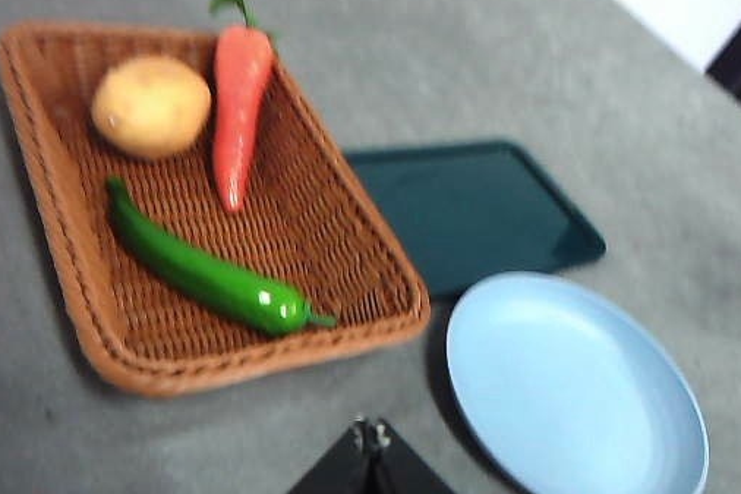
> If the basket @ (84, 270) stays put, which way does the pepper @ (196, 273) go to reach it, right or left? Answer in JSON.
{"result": "left"}
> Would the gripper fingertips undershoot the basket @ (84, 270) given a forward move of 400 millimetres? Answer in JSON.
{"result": false}
